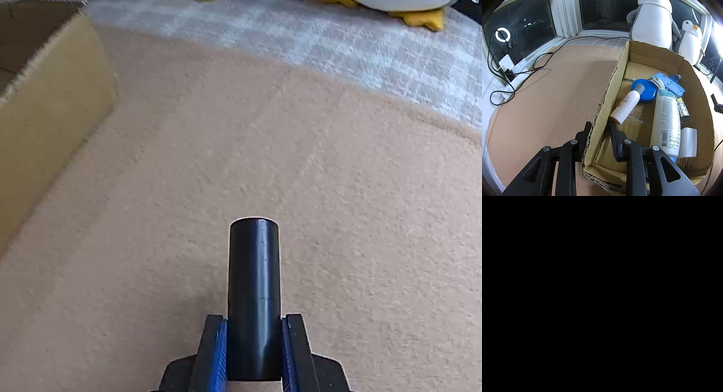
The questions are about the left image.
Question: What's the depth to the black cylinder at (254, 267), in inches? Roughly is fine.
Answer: 5 inches

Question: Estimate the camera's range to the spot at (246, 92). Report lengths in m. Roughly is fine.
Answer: 0.22 meters

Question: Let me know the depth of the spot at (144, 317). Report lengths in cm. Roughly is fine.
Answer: 15 centimeters

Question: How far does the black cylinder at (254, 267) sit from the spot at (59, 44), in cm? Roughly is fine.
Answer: 13 centimeters

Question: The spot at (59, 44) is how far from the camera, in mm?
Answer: 160 millimeters

